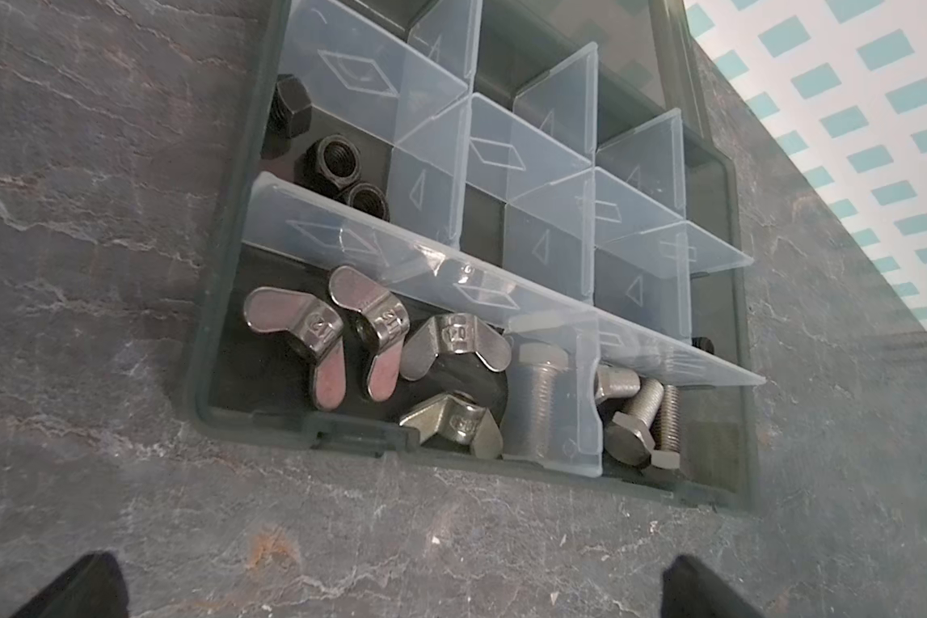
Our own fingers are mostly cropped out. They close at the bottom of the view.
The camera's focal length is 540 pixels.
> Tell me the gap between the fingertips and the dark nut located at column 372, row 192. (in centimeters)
15.7
